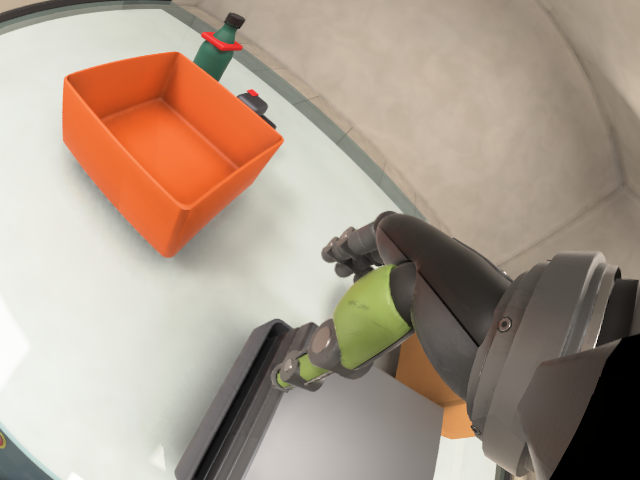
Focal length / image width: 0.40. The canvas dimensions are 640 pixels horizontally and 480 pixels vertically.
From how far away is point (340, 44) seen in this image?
2.42m

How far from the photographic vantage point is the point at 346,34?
2.32 metres

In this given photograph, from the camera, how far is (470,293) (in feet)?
0.20

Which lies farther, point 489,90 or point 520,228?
point 520,228

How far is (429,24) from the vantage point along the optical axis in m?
1.96

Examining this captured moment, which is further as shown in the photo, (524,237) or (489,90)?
(524,237)

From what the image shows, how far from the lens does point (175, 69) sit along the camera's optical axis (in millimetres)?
272

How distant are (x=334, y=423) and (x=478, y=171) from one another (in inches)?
137.59

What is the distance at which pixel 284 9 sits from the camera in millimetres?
2268

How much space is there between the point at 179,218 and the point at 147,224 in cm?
5.3

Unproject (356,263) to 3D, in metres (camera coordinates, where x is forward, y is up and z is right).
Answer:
(0.194, -0.018, 0.028)

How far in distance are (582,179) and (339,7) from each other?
12.826 ft

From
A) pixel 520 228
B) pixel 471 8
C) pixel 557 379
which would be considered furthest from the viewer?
pixel 520 228

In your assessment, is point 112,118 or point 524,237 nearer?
point 112,118

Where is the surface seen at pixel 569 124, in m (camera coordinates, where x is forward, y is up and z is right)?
(1.897, 1.456, 3.146)

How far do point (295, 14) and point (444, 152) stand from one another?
2.56 metres

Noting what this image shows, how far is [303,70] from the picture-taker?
2.75 meters

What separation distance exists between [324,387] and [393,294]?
121mm

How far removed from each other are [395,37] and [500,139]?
174.8 cm

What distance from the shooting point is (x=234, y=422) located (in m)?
0.15

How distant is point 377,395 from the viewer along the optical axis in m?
0.19

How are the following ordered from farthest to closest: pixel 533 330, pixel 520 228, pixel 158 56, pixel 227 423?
pixel 520 228 > pixel 158 56 > pixel 227 423 > pixel 533 330

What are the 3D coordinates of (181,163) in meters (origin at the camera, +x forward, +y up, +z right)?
(0.286, 0.098, -0.177)
